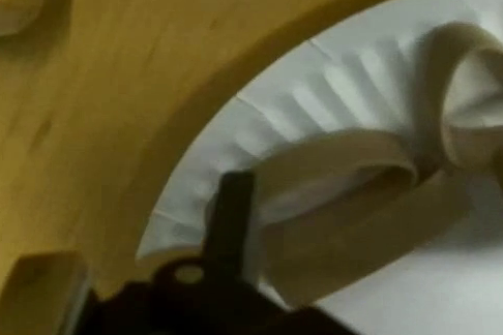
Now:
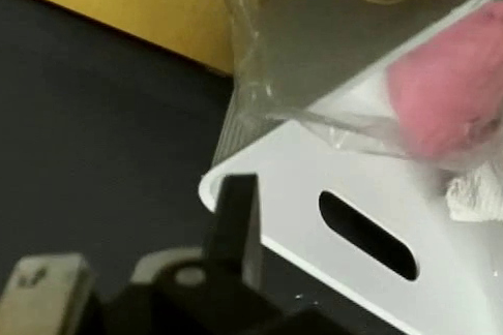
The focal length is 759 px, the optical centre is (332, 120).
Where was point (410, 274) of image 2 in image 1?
out of view
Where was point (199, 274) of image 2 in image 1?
on the gripper
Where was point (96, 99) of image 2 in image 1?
out of view
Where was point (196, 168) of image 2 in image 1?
out of view
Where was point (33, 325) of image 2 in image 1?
on the gripper
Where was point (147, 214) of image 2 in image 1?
out of view
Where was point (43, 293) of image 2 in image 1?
on the gripper
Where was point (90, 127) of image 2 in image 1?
out of view
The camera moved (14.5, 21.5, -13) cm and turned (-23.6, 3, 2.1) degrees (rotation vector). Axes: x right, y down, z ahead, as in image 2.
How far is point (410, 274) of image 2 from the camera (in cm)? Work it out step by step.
Same point in image 1: out of view, so can't triangulate
Depth by eye: about 51.2 cm
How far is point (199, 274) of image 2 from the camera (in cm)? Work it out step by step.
Same point in image 1: it moves with the camera, so can't triangulate
Depth by eye: about 11.4 cm
